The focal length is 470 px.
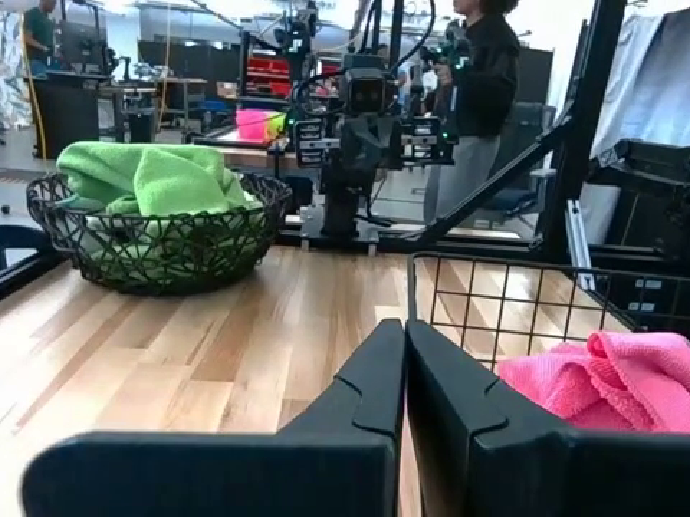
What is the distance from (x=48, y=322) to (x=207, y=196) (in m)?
0.206

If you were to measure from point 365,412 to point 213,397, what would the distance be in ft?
1.170

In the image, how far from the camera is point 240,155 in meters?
1.736

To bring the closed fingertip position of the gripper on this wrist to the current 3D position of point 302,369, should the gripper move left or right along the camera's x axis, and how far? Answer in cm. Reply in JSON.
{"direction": "left", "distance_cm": 5.4}

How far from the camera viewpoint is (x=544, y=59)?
12.095ft

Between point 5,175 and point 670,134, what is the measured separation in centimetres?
545.1

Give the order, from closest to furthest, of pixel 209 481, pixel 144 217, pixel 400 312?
1. pixel 209 481
2. pixel 144 217
3. pixel 400 312

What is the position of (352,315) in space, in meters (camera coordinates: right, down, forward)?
(0.010, 0.067, 0.547)

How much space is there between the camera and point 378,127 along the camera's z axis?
1.828 feet

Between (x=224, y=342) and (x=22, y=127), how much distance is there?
564.3 cm

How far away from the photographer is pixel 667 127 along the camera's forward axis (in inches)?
103.45

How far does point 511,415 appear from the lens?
0.204 ft

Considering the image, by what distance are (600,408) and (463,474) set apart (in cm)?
25.6

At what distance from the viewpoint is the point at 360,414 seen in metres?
0.063

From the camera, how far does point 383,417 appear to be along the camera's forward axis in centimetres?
6.2

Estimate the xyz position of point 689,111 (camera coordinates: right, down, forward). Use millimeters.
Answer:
(1867, -799, 2425)

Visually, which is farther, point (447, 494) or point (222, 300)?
point (222, 300)

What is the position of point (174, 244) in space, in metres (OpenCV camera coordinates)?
(-0.186, -0.015, 0.519)

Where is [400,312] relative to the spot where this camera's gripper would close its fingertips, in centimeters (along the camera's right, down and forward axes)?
(5.3, 4.6, 45.6)

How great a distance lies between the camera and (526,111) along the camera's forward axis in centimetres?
307.6

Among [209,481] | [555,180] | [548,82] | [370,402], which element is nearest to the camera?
[209,481]

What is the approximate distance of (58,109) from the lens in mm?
4989

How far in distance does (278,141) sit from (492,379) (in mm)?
1882

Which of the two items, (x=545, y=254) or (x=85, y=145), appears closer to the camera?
(x=85, y=145)

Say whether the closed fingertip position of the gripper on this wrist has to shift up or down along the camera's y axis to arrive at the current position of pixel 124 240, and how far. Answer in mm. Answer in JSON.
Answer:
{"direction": "up", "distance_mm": 39}

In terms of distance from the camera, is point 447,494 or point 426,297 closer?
point 447,494

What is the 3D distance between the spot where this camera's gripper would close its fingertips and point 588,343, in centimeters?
23.3
